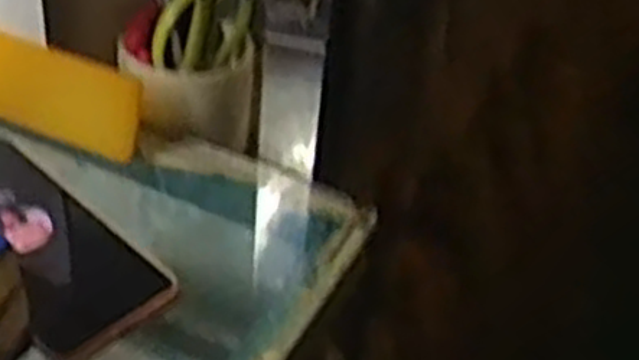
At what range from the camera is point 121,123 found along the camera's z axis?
1.991 ft

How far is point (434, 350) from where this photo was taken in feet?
3.458

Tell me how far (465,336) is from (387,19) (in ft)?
1.686

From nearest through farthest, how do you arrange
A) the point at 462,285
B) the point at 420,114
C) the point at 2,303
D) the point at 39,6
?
1. the point at 2,303
2. the point at 39,6
3. the point at 420,114
4. the point at 462,285

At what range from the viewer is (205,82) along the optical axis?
2.069 feet

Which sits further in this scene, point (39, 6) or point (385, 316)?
point (385, 316)

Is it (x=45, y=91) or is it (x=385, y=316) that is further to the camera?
(x=385, y=316)

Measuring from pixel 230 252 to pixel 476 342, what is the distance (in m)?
0.440

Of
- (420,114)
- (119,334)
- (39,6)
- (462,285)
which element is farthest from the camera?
(462,285)

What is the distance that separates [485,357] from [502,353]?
1.7 cm

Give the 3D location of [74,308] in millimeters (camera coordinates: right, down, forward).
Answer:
(-173, 91, 736)

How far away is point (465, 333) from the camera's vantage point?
3.411 feet

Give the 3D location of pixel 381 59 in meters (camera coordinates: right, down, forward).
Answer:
(0.036, -0.070, 0.620)

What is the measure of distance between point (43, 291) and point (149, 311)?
9.43 inches

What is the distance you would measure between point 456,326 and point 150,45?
1.722ft

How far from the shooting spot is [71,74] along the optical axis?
2.006 feet

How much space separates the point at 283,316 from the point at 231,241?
13.7 centimetres

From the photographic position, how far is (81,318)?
29.04 inches

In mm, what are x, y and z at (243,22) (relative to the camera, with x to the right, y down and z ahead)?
(-49, -101, 673)

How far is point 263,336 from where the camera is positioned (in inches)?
20.43

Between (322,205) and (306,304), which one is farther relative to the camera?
(322,205)

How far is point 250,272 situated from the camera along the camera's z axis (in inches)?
26.55

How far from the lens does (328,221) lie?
60.2 centimetres
